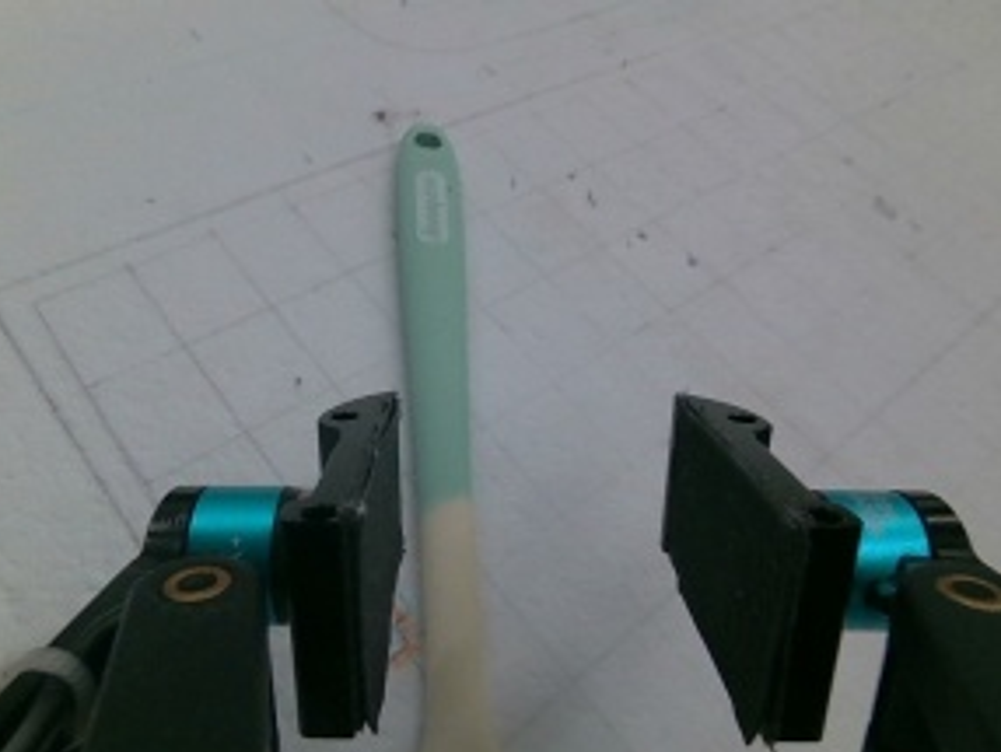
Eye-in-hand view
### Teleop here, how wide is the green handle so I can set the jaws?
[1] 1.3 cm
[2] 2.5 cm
1

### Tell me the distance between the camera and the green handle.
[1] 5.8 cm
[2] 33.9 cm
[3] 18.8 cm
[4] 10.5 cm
3

